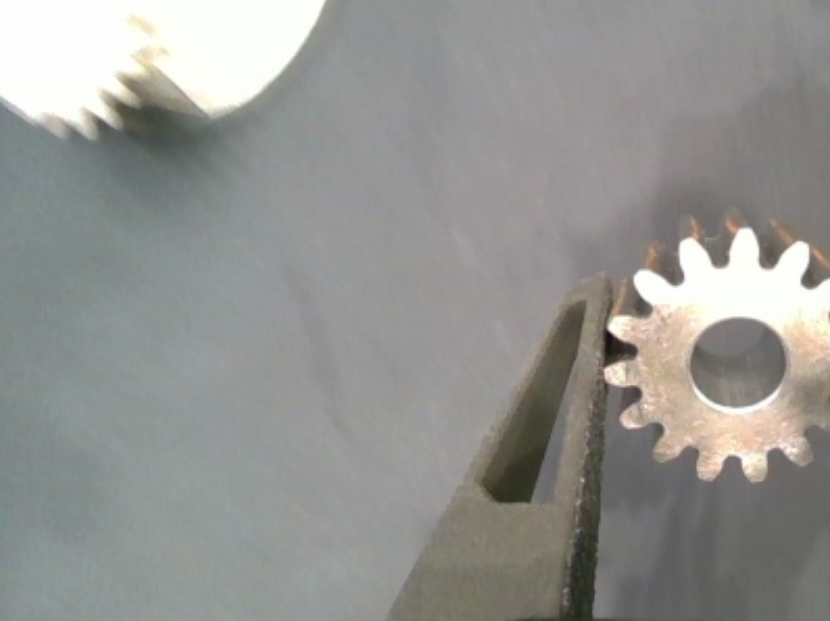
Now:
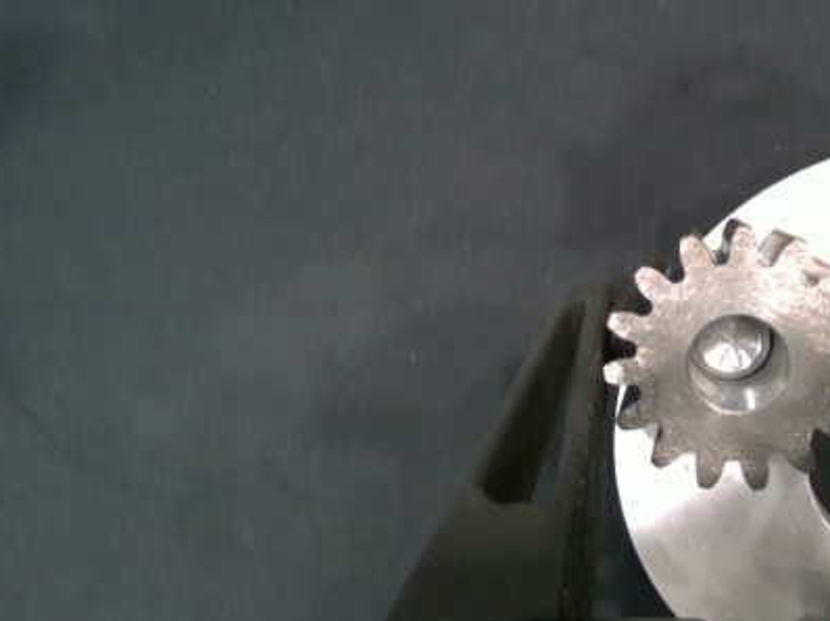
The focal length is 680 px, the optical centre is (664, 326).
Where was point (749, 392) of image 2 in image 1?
moved
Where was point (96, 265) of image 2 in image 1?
out of view
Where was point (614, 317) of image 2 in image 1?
moved
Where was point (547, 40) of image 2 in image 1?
out of view
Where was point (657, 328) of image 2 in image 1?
moved
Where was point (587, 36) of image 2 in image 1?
out of view
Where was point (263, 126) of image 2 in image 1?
out of view
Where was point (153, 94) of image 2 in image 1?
out of view
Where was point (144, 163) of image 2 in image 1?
out of view
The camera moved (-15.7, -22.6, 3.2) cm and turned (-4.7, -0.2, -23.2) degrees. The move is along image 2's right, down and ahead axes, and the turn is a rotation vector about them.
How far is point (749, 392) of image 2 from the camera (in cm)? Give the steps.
Same point in image 1: it moved, so can't triangulate
Depth by eye ≈ 10.7 cm
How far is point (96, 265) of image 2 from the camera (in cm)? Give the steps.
Same point in image 1: out of view, so can't triangulate
Depth by eye ≈ 17.2 cm
